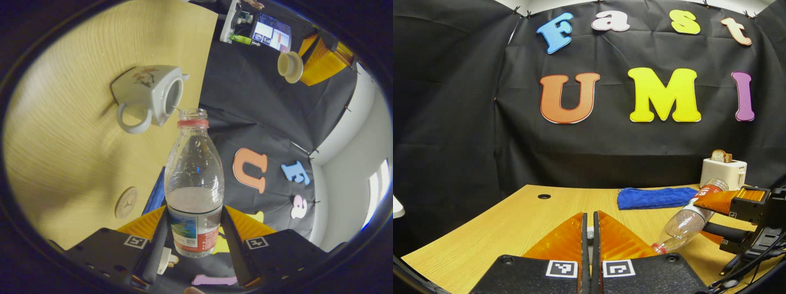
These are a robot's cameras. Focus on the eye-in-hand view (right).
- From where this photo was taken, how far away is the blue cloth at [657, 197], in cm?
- Around 59.1 centimetres
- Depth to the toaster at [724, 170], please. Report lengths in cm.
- Around 51.1 centimetres
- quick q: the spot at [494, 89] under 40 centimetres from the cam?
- No
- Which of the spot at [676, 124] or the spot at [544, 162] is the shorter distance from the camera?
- The spot at [676, 124]
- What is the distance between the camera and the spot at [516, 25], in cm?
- Around 86.2 centimetres
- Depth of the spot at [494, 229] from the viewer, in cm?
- Around 37.2 centimetres
